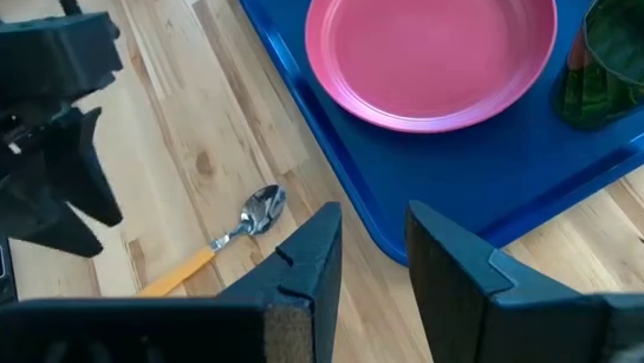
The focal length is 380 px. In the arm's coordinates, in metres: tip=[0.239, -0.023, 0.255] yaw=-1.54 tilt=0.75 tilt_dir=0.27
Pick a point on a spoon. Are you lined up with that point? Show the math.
Spoon: at (264, 205)
Spot straight below the gripper: (415, 271)
Offset right in the picture ≈ -0.150 m
Offset up in the picture ≈ 0.067 m
Picture right, in the arm's axes = (cos(yaw), sin(yaw)) = (cos(-1.54), sin(-1.54)) = (0.031, -1.000)
Picture up, in the arm's axes = (-sin(yaw), cos(yaw)) = (1.000, 0.031)
Move = offset right × picture right + offset up × picture up = -0.150 × (0.031, -1.000) + 0.067 × (1.000, 0.031) = (0.062, 0.152) m
Goal = tip + move = (0.239, -0.023) + (0.062, 0.152) = (0.301, 0.129) m
Distance to move = √(0.062² + 0.152²) = 0.164 m
Lined up (within 0.02 m)? 0.164 ≥ 0.02, so no
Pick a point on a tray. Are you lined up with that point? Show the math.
Tray: at (505, 172)
Spot straight below the gripper: (415, 271)
Offset right in the picture ≈ 0.091 m
Offset up in the picture ≈ 0.090 m
Picture right, in the arm's axes = (cos(yaw), sin(yaw)) = (cos(-1.54), sin(-1.54)) = (0.031, -1.000)
Picture up, in the arm's axes = (-sin(yaw), cos(yaw)) = (1.000, 0.031)
Move = offset right × picture right + offset up × picture up = 0.091 × (0.031, -1.000) + 0.090 × (1.000, 0.031) = (0.093, -0.088) m
Goal = tip + move = (0.239, -0.023) + (0.093, -0.088) = (0.332, -0.111) m
Distance to move = √(0.093² + (-0.088)²) = 0.128 m
Lined up (within 0.02 m)? 0.128 ≥ 0.02, so no
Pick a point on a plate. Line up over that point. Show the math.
Plate: at (431, 26)
Spot straight below the gripper: (415, 271)
Offset right in the picture ≈ 0.035 m
Offset up in the picture ≈ 0.257 m
Picture right, in the arm's axes = (cos(yaw), sin(yaw)) = (cos(-1.54), sin(-1.54)) = (0.031, -1.000)
Picture up, in the arm's axes = (-sin(yaw), cos(yaw)) = (1.000, 0.031)
Move = offset right × picture right + offset up × picture up = 0.035 × (0.031, -1.000) + 0.257 × (1.000, 0.031) = (0.258, -0.027) m
Goal = tip + move = (0.239, -0.023) + (0.258, -0.027) = (0.497, -0.050) m
Distance to move = √(0.258² + (-0.027)²) = 0.259 m
Already lined up (within 0.02 m)? 0.259 ≥ 0.02, so no
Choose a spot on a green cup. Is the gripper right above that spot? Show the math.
Green cup: at (638, 57)
Spot straight below the gripper: (415, 271)
Offset right in the picture ≈ 0.203 m
Offset up in the picture ≈ 0.172 m
Picture right, in the arm's axes = (cos(yaw), sin(yaw)) = (cos(-1.54), sin(-1.54)) = (0.031, -1.000)
Picture up, in the arm's axes = (-sin(yaw), cos(yaw)) = (1.000, 0.031)
Move = offset right × picture right + offset up × picture up = 0.203 × (0.031, -1.000) + 0.172 × (1.000, 0.031) = (0.178, -0.198) m
Goal = tip + move = (0.239, -0.023) + (0.178, -0.198) = (0.417, -0.221) m
Distance to move = √(0.178² + (-0.198)²) = 0.266 m
Lined up (within 0.02 m)? 0.266 ≥ 0.02, so no
